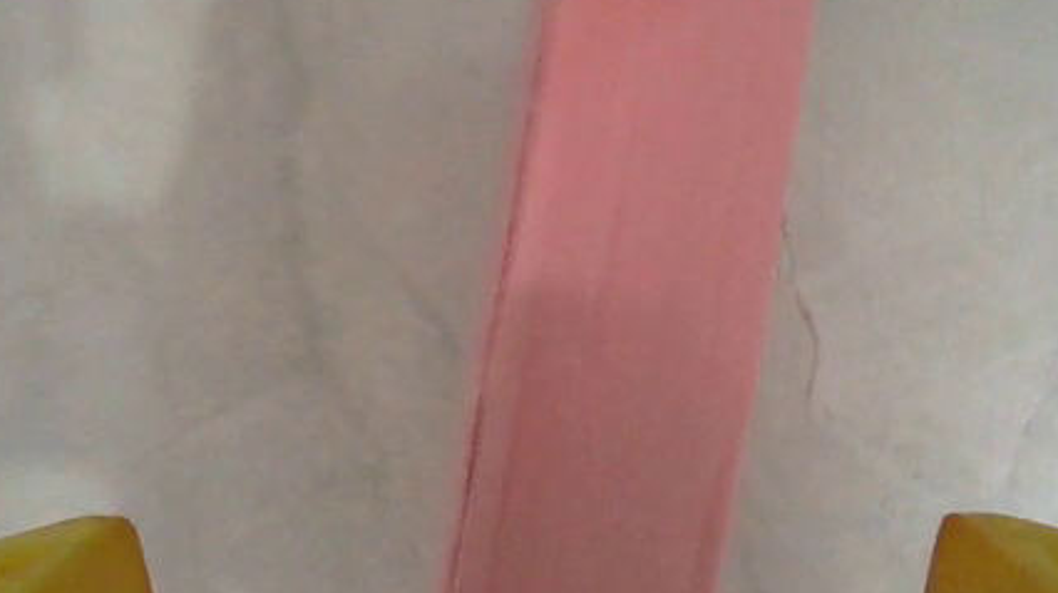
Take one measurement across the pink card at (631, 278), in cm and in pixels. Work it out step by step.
Actual size: about 3.7 cm
Edges: (503, 257), (765, 300)
Apparent size = sqrt((765 - 503)^2 + (300 - 257)^2) = 266 px
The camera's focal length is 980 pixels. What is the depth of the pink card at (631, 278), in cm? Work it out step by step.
Distance = focal length * actual size / apparent size = 980 * 3.7 / 266 = 13.6 cm
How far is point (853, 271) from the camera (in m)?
0.236
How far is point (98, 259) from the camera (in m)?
0.254
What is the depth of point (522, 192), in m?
0.136
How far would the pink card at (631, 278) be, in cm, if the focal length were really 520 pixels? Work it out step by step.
Distance = focal length * actual size / apparent size = 520 * 3.7 / 266 = 7.2 cm
